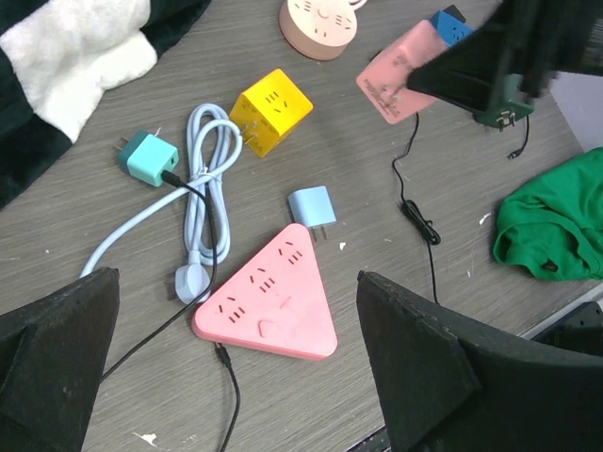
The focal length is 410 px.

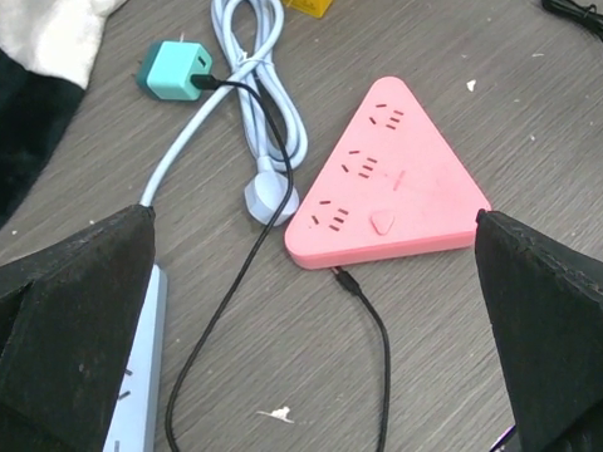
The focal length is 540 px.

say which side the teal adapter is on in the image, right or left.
left
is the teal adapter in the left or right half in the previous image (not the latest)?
left
